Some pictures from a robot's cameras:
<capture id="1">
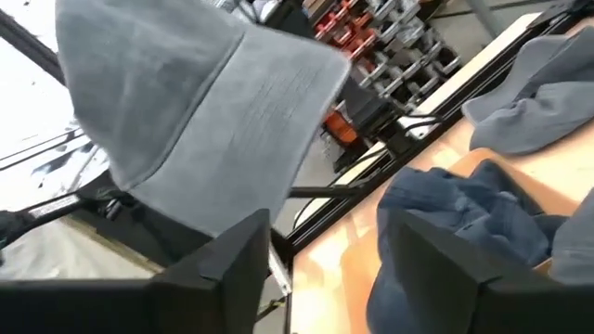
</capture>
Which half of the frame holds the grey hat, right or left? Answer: right
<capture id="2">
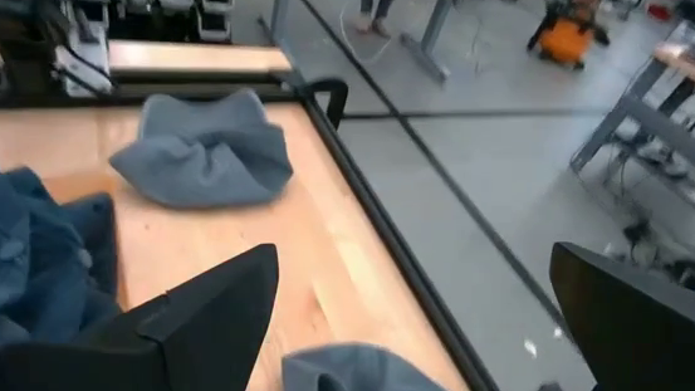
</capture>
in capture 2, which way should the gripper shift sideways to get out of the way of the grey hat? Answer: right
